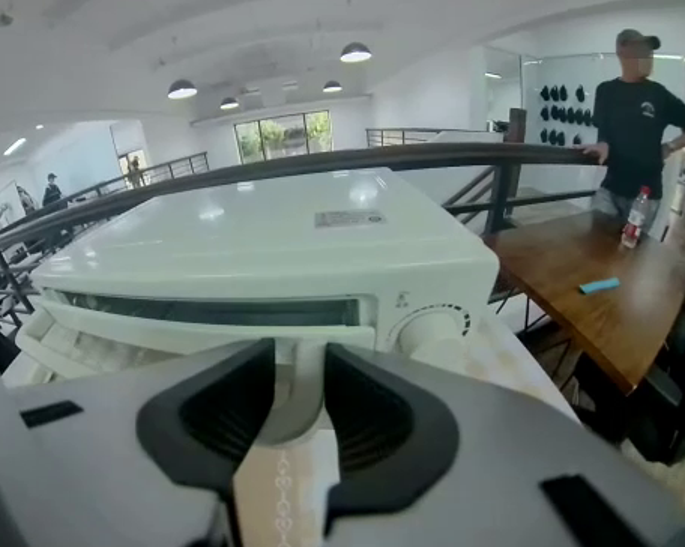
Between the label at (349,220) and the point at (476,175), which is nearer the lens? For the point at (476,175) versus the label at (349,220), closer to the camera is the label at (349,220).
Is the point at (277,173) nearer the camera than the point at (410,344) is? Reply YES or NO. NO
depth of the point at (206,248)
In centimetres, please. The z-distance from the camera to the point at (206,248) is 12.5 centimeters.
Depth check: which is nearer the camera, the point at (407,236) or the point at (272,35)? Of the point at (272,35) and the point at (407,236), the one nearer the lens is the point at (407,236).
What's the distance from my viewpoint to the point at (305,266), in centimetres? Measured from the camera, the point at (305,266) is 11.5 centimeters away.
How much distance lies between the point at (277,173) and the label at (349,220), point to point, in centimetres? The distance of the point at (277,173) from the label at (349,220) is about 57.1 centimeters.
